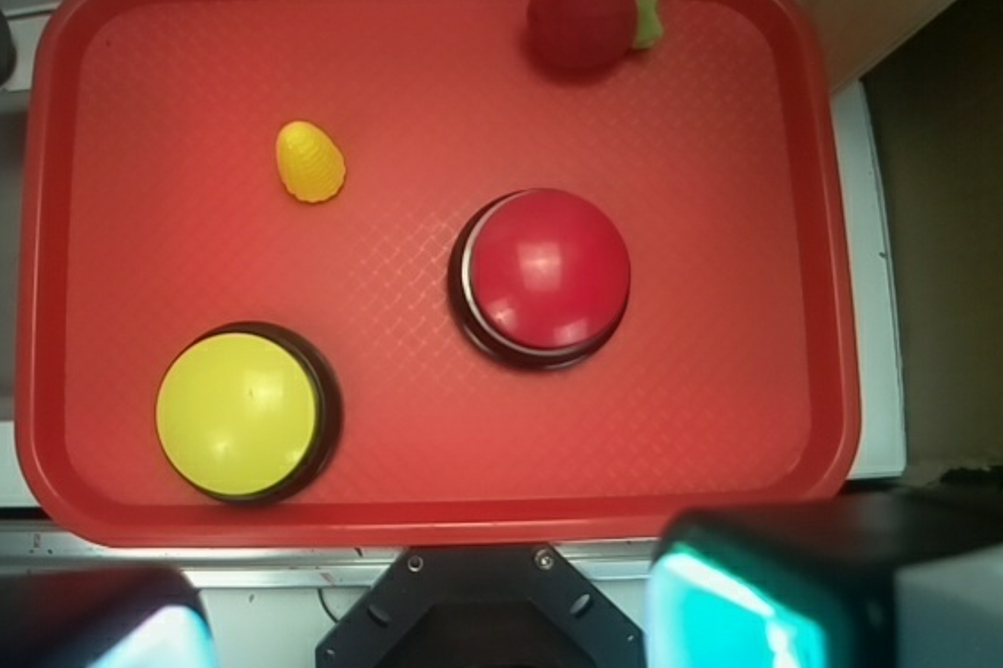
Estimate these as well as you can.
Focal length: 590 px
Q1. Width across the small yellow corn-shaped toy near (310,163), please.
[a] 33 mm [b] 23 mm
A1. a

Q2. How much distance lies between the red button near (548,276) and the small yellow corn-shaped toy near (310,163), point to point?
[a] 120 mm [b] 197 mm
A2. a

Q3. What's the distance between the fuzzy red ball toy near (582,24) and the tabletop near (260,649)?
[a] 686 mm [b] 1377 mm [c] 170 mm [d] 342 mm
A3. d

